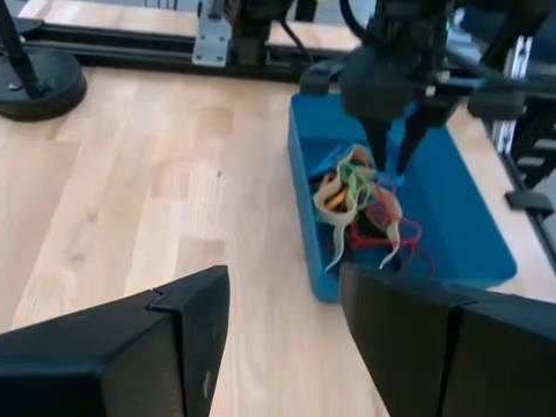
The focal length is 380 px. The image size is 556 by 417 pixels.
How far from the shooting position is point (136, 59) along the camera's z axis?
1.759 ft

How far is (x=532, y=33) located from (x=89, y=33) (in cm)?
62.7

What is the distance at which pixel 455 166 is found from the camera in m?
0.438

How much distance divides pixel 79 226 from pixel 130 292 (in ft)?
0.322

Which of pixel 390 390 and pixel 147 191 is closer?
pixel 390 390

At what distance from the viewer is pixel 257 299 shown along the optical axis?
37.0cm

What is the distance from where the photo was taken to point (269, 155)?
0.486m

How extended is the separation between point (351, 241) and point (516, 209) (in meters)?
0.236

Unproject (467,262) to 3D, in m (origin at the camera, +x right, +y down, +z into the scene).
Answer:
(0.199, 0.057, 0.412)

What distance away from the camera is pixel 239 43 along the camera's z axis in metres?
0.537

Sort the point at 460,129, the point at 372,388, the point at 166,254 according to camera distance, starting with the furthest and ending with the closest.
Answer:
1. the point at 460,129
2. the point at 166,254
3. the point at 372,388

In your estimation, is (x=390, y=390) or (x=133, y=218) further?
(x=133, y=218)

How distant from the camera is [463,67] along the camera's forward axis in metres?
0.317

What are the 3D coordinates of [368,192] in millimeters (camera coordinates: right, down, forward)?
(100, -17, 426)

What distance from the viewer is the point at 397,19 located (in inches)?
11.29

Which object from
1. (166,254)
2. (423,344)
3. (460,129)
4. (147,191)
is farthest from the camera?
(460,129)

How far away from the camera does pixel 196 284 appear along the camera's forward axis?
0.080 metres

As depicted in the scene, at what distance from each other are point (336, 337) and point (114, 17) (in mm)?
611

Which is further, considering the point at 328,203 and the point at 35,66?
the point at 35,66

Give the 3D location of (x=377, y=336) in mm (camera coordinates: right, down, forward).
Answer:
(23, 30, 88)

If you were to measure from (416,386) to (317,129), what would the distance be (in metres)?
0.452

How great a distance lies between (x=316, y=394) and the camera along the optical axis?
32.8 centimetres
